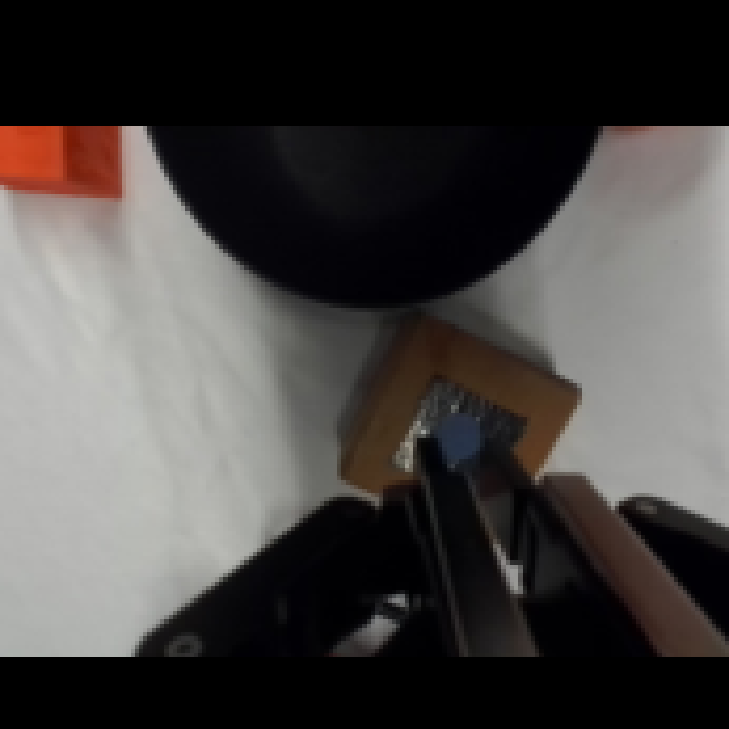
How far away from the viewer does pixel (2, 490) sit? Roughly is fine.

From the lens, pixel (2, 490) is about 28 centimetres away.

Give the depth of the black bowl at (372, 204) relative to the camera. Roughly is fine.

The black bowl at (372, 204) sits 26 centimetres from the camera.

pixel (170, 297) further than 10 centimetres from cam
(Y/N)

Y.

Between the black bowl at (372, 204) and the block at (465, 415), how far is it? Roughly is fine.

The straight-line distance between the block at (465, 415) and the black bowl at (372, 204) is 11 centimetres.

